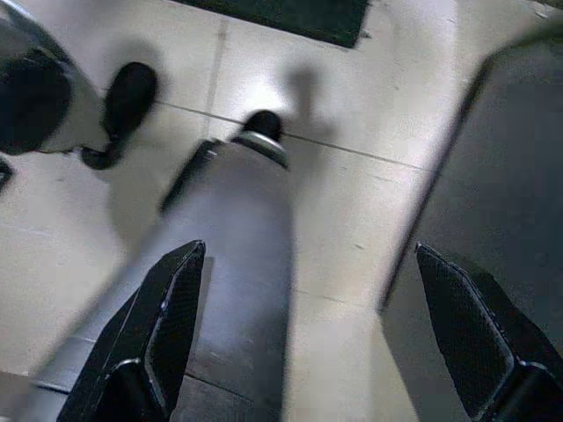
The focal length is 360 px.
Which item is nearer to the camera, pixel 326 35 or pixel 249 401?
pixel 249 401

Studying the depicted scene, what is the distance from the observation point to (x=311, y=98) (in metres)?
0.598

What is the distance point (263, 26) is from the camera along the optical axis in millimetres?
569

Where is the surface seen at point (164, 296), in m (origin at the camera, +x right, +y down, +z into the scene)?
(-0.026, 0.020, 0.080)

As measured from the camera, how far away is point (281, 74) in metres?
0.586

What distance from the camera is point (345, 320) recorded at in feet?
2.359

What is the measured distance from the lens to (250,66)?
581 mm

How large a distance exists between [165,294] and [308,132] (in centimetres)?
55.7

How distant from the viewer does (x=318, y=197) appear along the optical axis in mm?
648

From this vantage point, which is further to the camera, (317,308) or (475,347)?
(317,308)

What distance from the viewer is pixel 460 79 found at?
0.589m

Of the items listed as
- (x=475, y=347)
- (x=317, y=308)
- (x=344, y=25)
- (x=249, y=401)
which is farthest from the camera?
(x=317, y=308)

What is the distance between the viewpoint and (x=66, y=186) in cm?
63.0

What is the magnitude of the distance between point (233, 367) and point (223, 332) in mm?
11

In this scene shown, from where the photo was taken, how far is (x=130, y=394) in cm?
7.0

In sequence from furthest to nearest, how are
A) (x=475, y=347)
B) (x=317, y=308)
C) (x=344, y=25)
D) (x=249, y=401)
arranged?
1. (x=317, y=308)
2. (x=344, y=25)
3. (x=249, y=401)
4. (x=475, y=347)

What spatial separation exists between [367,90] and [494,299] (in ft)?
1.856

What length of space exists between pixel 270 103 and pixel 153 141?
21.3 cm

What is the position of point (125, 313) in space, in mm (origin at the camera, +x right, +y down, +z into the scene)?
(-34, 23, 77)

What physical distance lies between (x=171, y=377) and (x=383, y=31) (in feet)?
2.030

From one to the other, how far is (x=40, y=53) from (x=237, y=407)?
0.298 meters

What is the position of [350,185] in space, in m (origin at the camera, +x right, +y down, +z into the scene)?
(0.124, -0.039, 0.642)

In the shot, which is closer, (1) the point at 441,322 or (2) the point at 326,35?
(1) the point at 441,322
